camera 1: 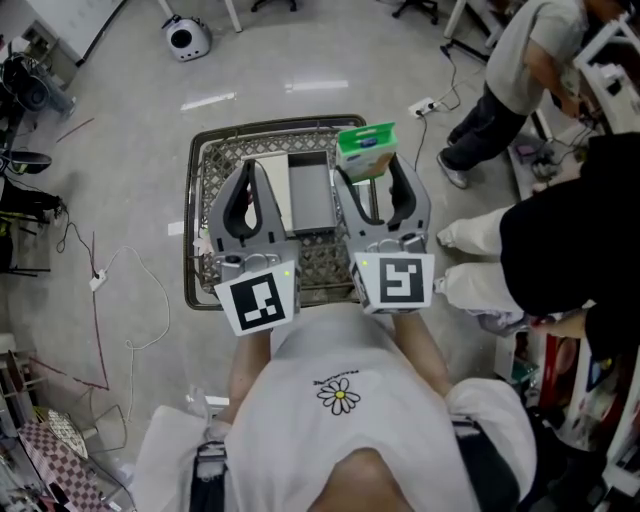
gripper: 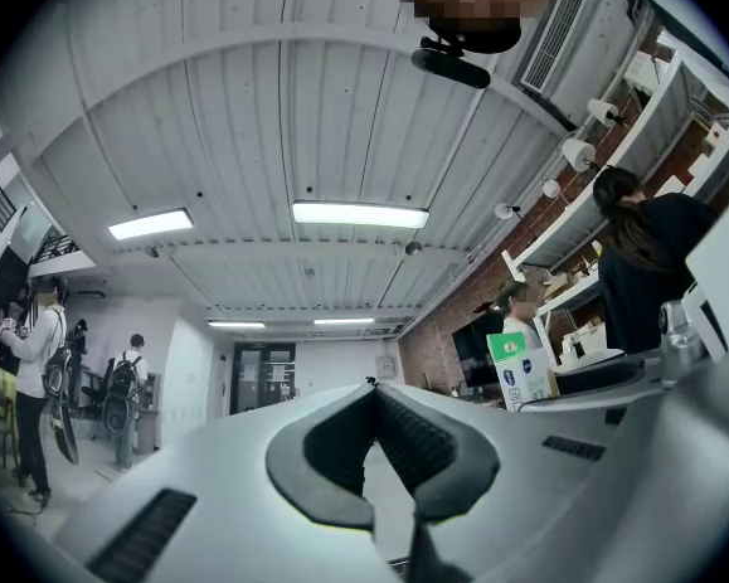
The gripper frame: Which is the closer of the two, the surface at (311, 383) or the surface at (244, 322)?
the surface at (244, 322)
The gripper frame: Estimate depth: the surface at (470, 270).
8.3 ft
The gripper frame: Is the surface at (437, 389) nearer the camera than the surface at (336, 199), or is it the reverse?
the surface at (336, 199)
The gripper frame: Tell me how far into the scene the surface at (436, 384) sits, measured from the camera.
11.5 ft
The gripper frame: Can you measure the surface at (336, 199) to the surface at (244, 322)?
10.1 ft
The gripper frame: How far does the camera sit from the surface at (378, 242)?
8.3 ft
